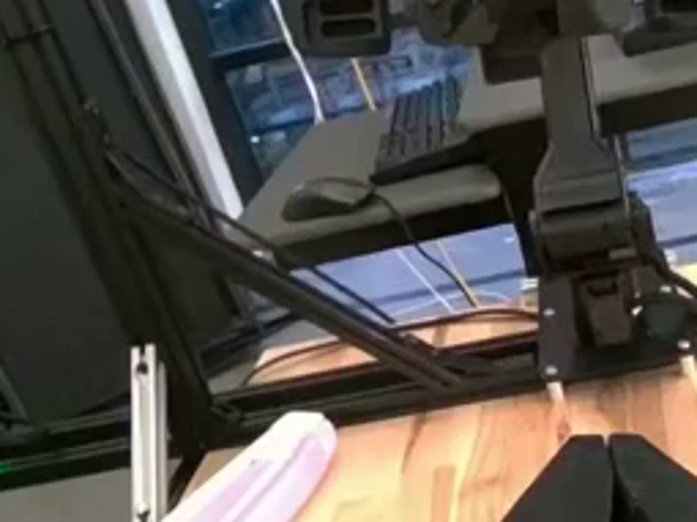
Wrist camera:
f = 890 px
Operator: The spot at pixel column 228, row 151 and the spot at pixel column 640, row 110: which one is nearer to the camera?
Robot: spot at pixel column 640, row 110
Operator: Tell me how far into the scene the spot at pixel column 250, row 105 sits, measured from the camera. I need it in millimetres. Digits only.
Robot: 3911
Operator: Which one is more distant from the lens: the spot at pixel column 258, row 433 or the spot at pixel column 665, row 69?
Robot: spot at pixel column 665, row 69
Operator: How far is the spot at pixel column 307, row 468 from me, looking through this camera (millimetres)? Digits only.
Robot: 668
Operator: Where along the depth axis is the spot at pixel column 28, row 230, counting from the camera (millimetres)? Digits only.
Robot: 3035
Operator: The spot at pixel column 640, row 110 to the spot at pixel column 258, row 433, how far (millimetres)? Digits only.
Robot: 565
